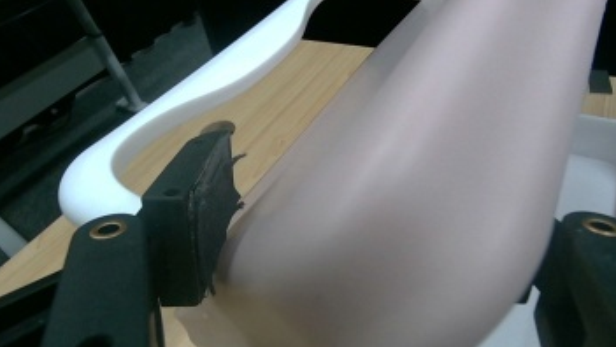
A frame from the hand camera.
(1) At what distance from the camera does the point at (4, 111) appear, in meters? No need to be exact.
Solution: Approximately 1.42 m
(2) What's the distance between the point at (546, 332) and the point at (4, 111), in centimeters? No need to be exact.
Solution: Approximately 181 cm
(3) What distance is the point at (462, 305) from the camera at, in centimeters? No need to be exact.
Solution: Approximately 7 cm
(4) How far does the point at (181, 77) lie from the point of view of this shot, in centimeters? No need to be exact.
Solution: Approximately 201 cm
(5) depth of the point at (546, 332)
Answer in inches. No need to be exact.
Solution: Approximately 3 in
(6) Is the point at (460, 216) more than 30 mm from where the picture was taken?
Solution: Yes
